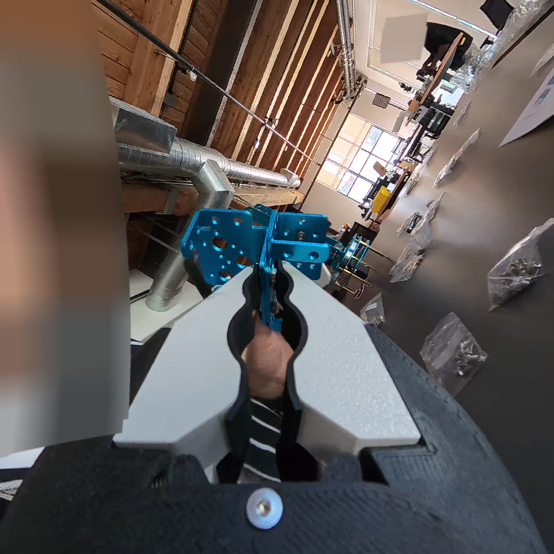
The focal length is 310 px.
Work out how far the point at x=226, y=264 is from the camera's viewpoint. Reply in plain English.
About 0.15 meters.
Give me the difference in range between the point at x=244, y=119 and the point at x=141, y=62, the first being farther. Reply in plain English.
1.91 meters, approximately.
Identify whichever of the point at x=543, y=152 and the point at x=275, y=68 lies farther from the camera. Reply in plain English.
The point at x=275, y=68 is the more distant one.
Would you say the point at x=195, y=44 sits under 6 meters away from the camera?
Yes
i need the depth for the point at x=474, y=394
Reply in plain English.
It's 0.17 meters away.
